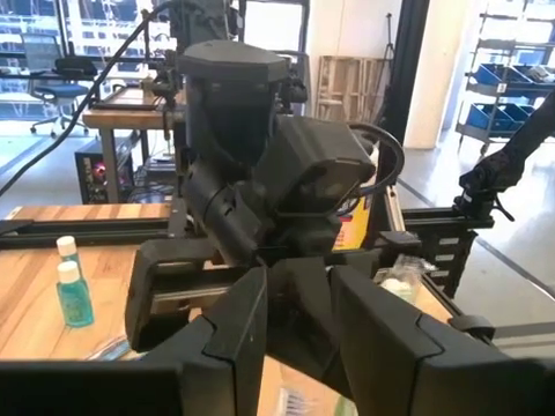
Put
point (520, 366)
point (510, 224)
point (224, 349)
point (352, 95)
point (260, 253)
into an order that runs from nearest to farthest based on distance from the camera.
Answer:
point (520, 366) → point (224, 349) → point (260, 253) → point (510, 224) → point (352, 95)

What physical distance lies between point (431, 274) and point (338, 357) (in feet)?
2.50

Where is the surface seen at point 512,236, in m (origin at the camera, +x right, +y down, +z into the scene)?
(1.712, 0.207, 2.745)

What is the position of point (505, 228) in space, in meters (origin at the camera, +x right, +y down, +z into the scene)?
(1.732, 0.154, 2.862)

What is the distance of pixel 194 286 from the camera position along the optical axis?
0.17 metres

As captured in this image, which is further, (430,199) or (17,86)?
(17,86)

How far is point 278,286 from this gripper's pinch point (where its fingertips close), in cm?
6.9

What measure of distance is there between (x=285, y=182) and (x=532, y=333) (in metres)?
2.11

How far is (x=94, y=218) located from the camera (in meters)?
0.77

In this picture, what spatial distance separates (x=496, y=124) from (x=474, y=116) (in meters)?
0.27

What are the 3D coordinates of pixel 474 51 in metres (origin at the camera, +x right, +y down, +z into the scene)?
(2.307, -1.835, 4.422)

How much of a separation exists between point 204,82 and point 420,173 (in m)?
3.95

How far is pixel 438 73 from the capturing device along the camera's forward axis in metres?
4.34

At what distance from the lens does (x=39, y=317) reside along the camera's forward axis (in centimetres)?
49.9

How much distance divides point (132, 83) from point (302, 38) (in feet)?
8.57

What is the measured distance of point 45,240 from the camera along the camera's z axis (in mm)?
665

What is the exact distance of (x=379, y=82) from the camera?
505.3cm

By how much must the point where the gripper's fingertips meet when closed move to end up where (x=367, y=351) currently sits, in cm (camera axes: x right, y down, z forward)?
(1.2, 1.0, -3.0)

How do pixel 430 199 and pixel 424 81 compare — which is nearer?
pixel 430 199

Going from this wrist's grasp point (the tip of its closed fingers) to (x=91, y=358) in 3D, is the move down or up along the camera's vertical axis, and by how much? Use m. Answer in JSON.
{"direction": "down", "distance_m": 0.160}

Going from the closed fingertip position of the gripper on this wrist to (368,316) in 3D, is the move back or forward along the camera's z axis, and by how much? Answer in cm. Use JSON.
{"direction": "back", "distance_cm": 3.2}

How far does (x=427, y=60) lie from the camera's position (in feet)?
14.01

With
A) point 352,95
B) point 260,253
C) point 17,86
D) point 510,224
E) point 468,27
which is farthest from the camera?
point 352,95

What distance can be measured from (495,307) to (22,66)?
4.65m

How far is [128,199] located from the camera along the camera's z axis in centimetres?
239.6

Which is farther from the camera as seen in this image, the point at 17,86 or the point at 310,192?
the point at 17,86

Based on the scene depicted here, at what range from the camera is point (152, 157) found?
292.0 cm
